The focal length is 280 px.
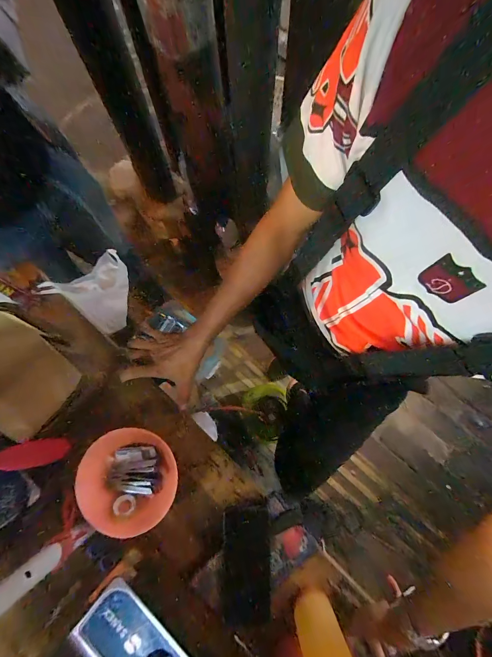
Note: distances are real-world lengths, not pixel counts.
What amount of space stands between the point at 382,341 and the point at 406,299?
0.101 meters

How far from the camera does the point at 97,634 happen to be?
409 millimetres

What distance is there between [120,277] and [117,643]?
0.692 meters

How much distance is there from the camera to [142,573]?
0.500 metres

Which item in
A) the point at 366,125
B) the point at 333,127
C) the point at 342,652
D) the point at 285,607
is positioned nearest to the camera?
the point at 366,125

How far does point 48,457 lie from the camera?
1.338ft

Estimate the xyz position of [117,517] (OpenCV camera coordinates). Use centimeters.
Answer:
(-21.3, 31.4, 47.1)

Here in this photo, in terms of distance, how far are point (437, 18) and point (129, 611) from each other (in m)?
0.755

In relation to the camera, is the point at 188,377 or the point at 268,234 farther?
the point at 188,377

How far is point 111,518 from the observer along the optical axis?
466 millimetres

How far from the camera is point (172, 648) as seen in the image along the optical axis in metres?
0.440

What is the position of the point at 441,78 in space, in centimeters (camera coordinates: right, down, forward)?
(13.5, -17.1, 19.5)

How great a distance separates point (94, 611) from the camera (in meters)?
0.424

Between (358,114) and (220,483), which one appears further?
(220,483)

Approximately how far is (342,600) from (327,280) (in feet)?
1.830

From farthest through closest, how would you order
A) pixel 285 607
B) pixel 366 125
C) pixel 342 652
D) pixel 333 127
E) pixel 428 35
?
pixel 285 607 → pixel 342 652 → pixel 333 127 → pixel 366 125 → pixel 428 35

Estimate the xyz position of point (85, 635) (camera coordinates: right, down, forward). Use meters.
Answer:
(-0.229, 0.435, 0.403)

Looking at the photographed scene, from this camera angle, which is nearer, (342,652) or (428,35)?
(428,35)

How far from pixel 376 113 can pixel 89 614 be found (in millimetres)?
712

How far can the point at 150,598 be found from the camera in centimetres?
48.0

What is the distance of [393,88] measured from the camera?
21.5cm

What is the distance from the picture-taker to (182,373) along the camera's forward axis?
0.534 meters

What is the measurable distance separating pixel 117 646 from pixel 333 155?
0.705 meters
